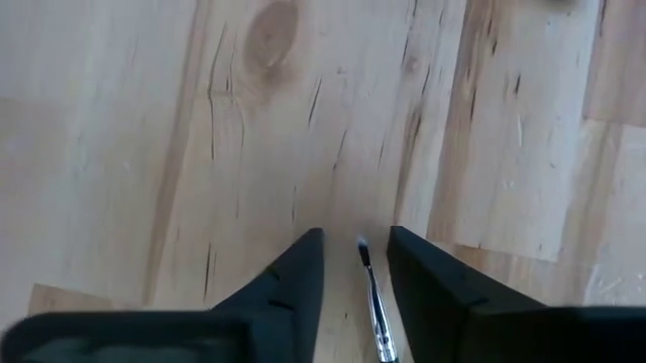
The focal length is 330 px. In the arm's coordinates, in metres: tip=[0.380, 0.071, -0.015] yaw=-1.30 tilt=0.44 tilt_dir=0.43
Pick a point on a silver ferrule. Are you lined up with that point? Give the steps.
Silver ferrule: at (373, 301)
Going straight down, the gripper lands at: (361, 236)
Offset right in the image ≈ 0.004 m
Offset up in the image ≈ -0.020 m
Image right, in the arm's axes = (cos(yaw), sin(yaw)) = (cos(-1.30), sin(-1.30)) = (0.267, -0.964)
Image up, in the arm's axes = (-sin(yaw), cos(yaw)) = (0.964, 0.267)
Move = offset right × image right + offset up × image up = 0.004 × (0.267, -0.964) + (-0.020) × (0.964, 0.267) = (-0.018, -0.009) m
New position = tip + move = (0.380, 0.071) + (-0.018, -0.009) = (0.362, 0.062) m
Length of the move = √((-0.018)² + (-0.009)²) = 0.02012 m
Lined up (within 0.02 m)? 0.02012 ≥ 0.02, so no
